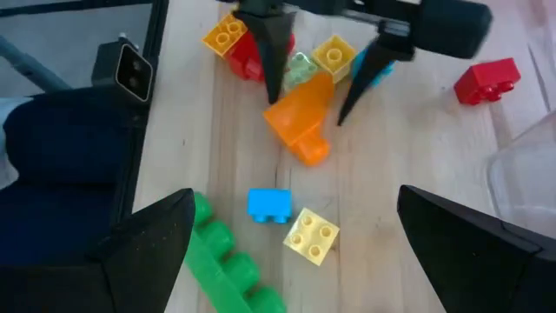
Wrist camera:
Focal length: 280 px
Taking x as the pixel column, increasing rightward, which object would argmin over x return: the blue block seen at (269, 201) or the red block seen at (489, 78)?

The blue block

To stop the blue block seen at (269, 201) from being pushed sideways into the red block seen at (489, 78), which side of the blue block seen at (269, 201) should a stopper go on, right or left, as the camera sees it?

Right

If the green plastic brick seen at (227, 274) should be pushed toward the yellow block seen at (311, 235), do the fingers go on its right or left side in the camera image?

Left

